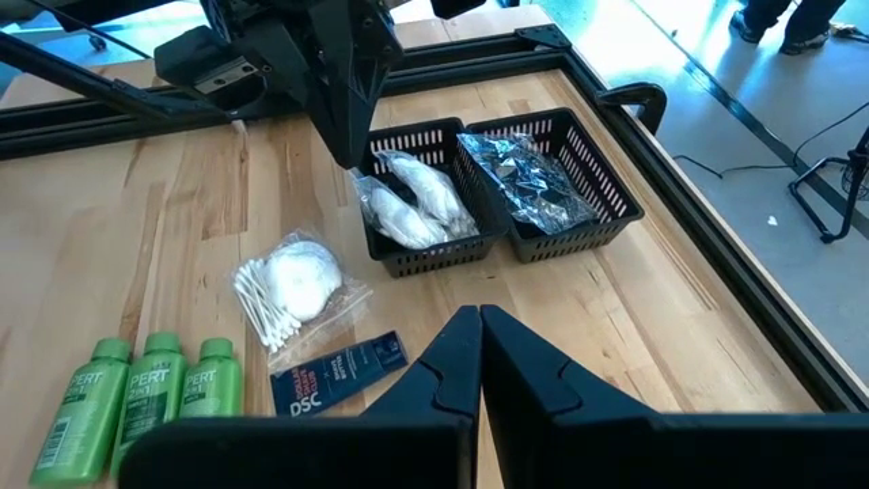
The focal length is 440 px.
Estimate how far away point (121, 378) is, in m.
0.32
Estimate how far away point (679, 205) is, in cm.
42.4
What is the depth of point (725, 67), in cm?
212.8
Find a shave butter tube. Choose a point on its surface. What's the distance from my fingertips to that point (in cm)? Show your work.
Where the fingertips would meet: at (487, 319), depth ≈ 10.9 cm
Shave butter tube: at (312, 386), depth ≈ 32.0 cm
Forward = object depth − fingertip depth = 32.0 − 10.9 = 21.1 cm
Right of the fingertips ≈ -10.6 cm
Down from the fingertips ≈ 8.5 cm
Distance = √(forward² + right² + down²) = √(21.1² + (-10.6)² + 8.5²) = 25.1 cm
